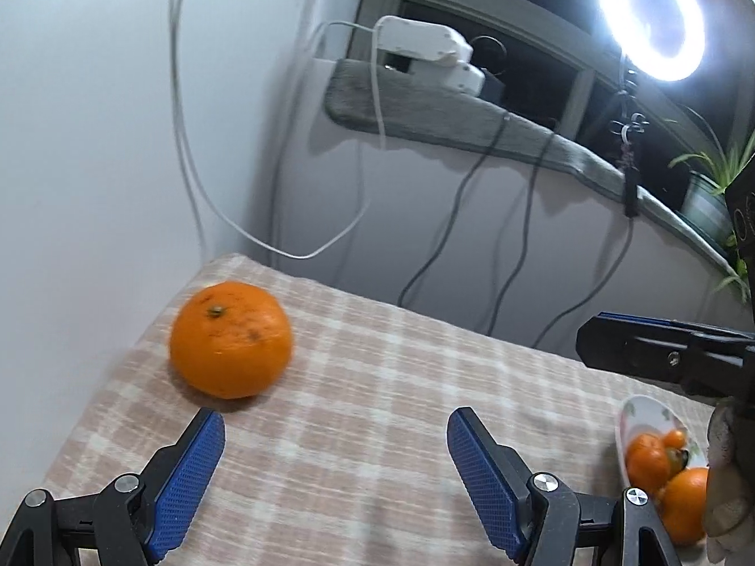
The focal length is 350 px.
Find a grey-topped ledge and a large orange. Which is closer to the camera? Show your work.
Grey-topped ledge: pixel (420, 112), depth ~ 33.4 cm
Large orange: pixel (230, 339), depth ~ 17.0 cm
Comparison: 17.0 < 33.4
Closer: large orange
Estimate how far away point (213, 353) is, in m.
0.168
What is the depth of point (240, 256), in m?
0.307
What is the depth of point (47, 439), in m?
0.126
